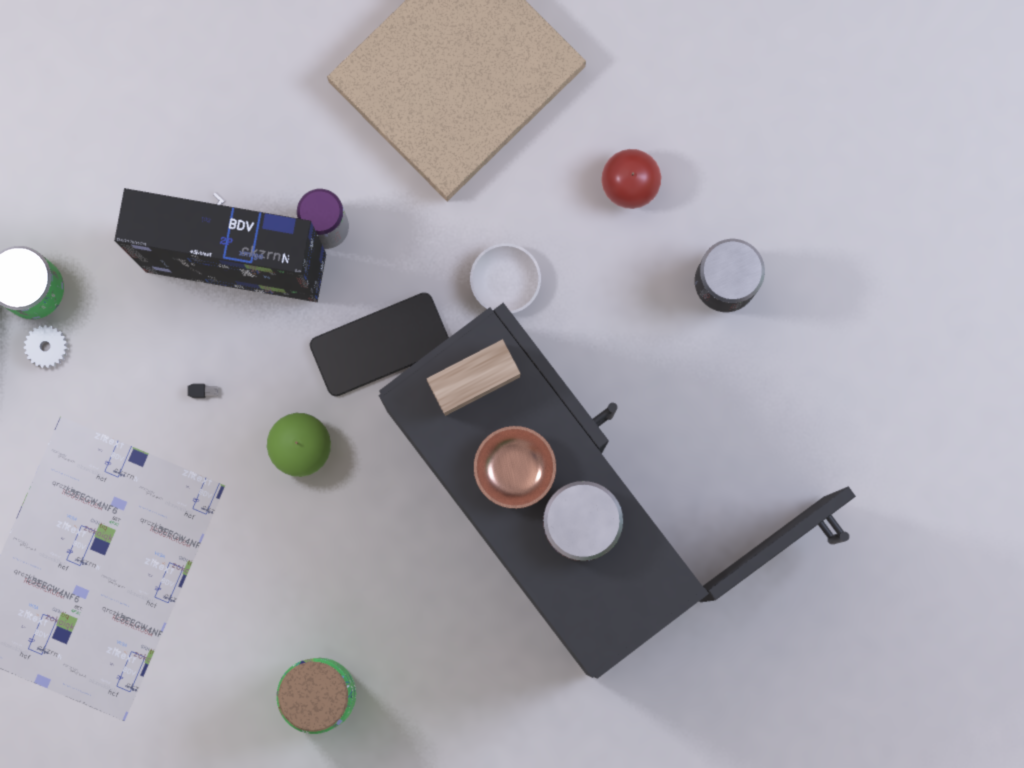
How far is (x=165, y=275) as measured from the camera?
351.5 centimetres

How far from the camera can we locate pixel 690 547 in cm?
349.9

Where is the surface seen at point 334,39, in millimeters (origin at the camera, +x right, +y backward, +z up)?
(-210, -3547, 408)

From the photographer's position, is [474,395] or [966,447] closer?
[474,395]

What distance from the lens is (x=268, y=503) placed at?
3.501m

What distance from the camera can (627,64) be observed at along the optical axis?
11.631 feet

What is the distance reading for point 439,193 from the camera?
352.6cm

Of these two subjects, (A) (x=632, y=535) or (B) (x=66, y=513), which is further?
(B) (x=66, y=513)

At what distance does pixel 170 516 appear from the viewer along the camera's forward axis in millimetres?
3500

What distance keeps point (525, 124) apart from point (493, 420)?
445 millimetres

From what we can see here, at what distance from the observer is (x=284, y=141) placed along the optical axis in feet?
11.602

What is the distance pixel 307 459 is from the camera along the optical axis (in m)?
3.443

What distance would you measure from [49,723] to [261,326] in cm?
52.3

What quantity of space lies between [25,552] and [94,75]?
568 mm

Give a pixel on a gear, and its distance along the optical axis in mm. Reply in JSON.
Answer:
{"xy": [54, 350], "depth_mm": 3499}

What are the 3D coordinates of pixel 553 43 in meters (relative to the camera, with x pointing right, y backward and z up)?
(0.049, -3.507, 0.398)

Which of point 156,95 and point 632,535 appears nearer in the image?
point 632,535

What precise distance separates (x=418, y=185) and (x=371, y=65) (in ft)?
0.496

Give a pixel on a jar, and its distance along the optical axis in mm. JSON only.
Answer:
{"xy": [316, 695], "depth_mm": 3350}
